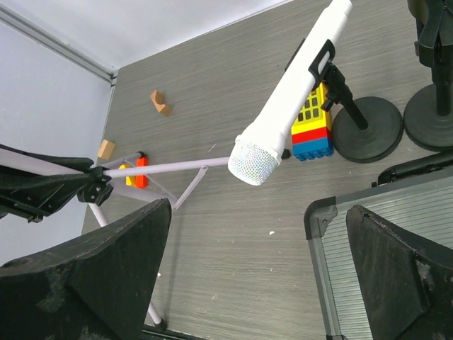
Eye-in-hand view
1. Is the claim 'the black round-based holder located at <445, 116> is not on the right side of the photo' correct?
no
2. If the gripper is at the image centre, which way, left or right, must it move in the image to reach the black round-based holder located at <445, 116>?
right
